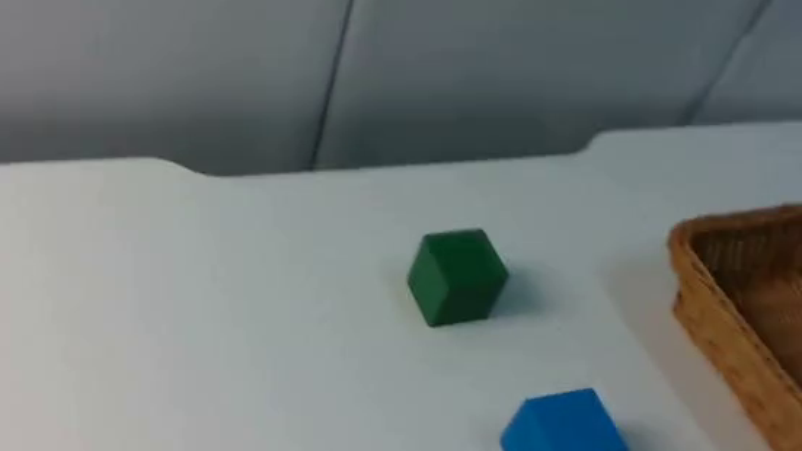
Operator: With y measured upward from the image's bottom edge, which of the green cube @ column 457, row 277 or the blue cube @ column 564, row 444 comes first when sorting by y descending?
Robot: The green cube
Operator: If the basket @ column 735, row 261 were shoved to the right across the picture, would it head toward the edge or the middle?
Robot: The edge
